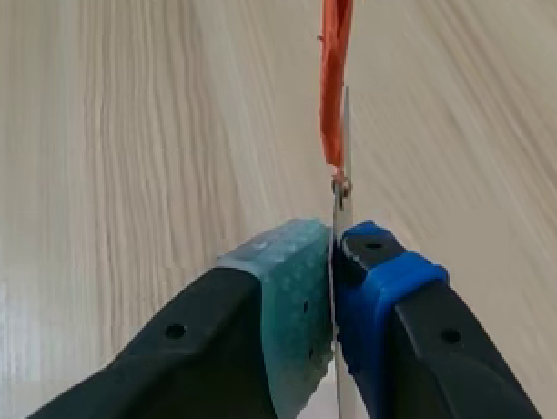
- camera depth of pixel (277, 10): 54.8 cm.
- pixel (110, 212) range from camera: 42.5 cm.
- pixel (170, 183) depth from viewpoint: 43.7 cm.
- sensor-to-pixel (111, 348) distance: 36.4 cm.
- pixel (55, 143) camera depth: 46.7 cm.
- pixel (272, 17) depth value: 54.3 cm.
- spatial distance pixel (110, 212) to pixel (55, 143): 7.2 cm.
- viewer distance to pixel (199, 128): 46.6 cm.
